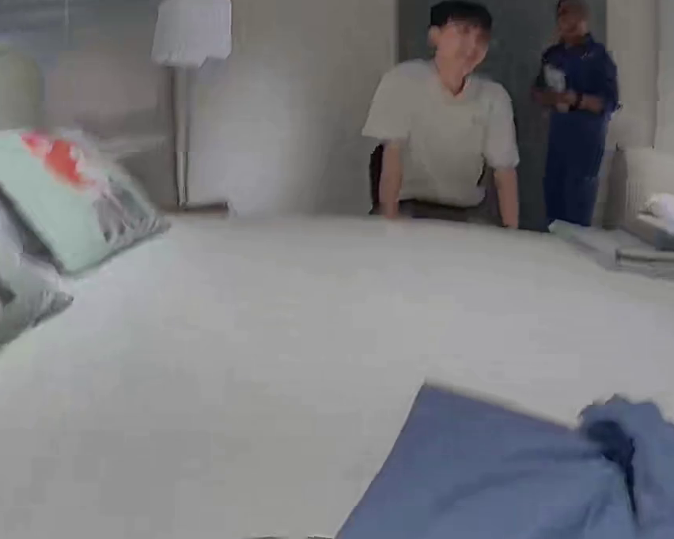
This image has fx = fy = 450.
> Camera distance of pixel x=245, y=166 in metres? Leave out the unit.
2.72
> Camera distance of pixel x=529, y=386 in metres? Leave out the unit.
0.46
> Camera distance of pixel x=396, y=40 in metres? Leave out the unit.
2.55
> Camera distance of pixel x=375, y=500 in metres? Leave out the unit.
0.30
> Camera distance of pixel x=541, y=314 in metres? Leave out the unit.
0.68
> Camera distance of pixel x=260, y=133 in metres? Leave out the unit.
2.67
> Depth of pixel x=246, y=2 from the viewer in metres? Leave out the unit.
2.47
